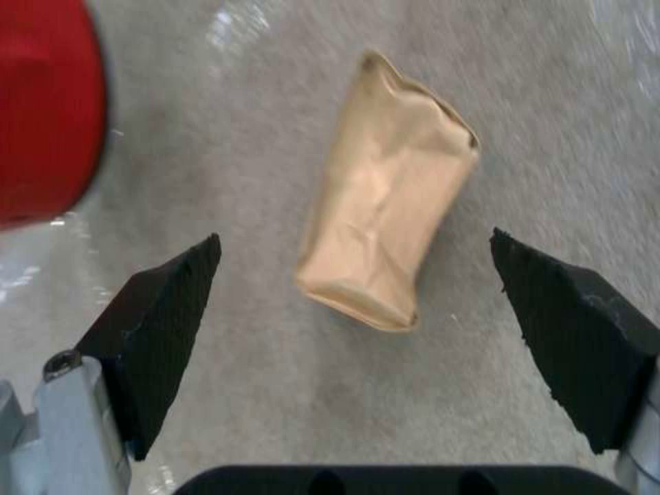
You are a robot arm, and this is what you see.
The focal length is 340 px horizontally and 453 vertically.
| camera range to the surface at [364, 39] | 0.299 m |
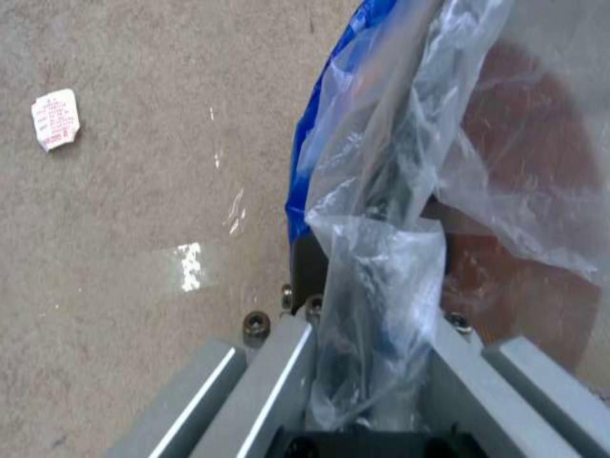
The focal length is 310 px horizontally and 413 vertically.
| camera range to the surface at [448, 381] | 0.075 m |
